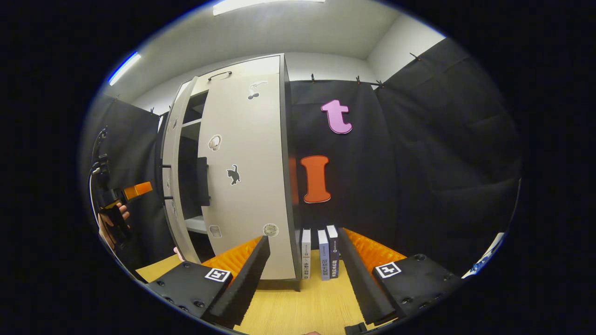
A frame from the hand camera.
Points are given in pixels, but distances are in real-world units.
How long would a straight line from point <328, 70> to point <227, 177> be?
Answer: around 50.6 inches
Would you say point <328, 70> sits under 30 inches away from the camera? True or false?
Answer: false
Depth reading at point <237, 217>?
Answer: around 16.1 inches
